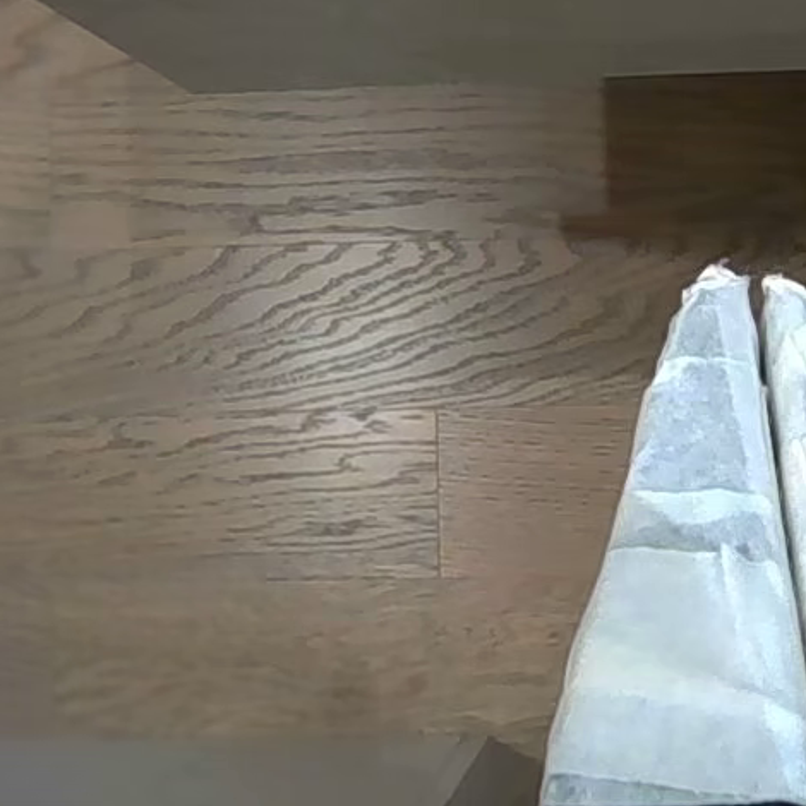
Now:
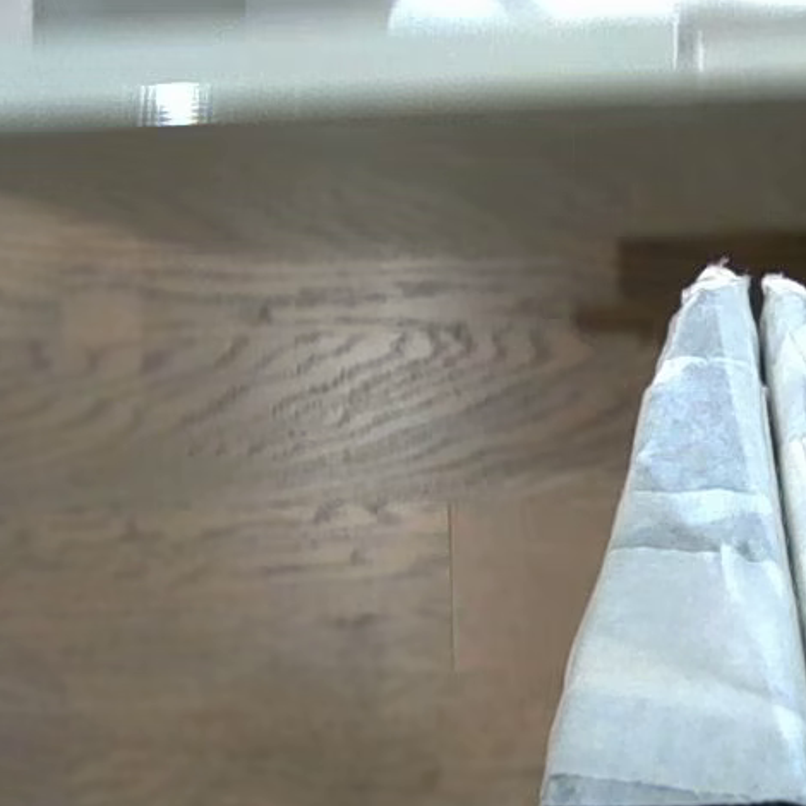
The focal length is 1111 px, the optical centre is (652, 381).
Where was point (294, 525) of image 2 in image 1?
[281, 433]
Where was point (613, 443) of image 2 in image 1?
[600, 355]
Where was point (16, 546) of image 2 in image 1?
[3, 453]
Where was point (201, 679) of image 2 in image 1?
[187, 586]
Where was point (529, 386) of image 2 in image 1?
[516, 294]
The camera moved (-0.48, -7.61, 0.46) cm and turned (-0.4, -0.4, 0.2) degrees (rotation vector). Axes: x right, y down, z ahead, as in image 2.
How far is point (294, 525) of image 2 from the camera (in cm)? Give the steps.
Same point in image 1: (281, 433)
Lens distortion: small
Without the rotation = (281, 433) rotated by (0.4, 0.4, -0.2) degrees = (290, 426)
Parallax in y = 426 - 525 = -99 px
Pixels from centre = 426 - 381 = 45 px
Depth = (focal length · move down - pixels from centre · move ahead) / parallax = (1111 · (-7.61) - 45 · 0.46) / (-99) = (-8454.71 - 20.7) / (-99) = -8475.41 / (-99) = 85.6 cm
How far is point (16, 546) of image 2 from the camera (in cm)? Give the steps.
Same point in image 1: (3, 453)
Lens distortion: small
Without the rotation = (3, 453) rotated by (0.4, 0.4, -0.2) degrees = (14, 447)
Parallax in y = 447 - 546 = -99 px
Pixels from centre = 447 - 381 = 66 px
Depth = (focal length · move down - pixels from centre · move ahead) / parallax = (1111 · (-7.61) - 66 · 0.46) / (-99) = (-8454.71 - 30.36) / (-99) = -8485.07 / (-99) = 85.7 cm
